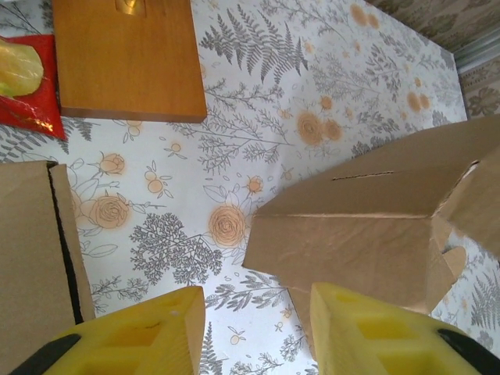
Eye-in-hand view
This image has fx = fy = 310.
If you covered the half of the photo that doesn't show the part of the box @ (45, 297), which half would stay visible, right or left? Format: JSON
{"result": "left"}
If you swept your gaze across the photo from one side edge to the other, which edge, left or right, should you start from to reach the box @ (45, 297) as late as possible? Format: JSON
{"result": "right"}
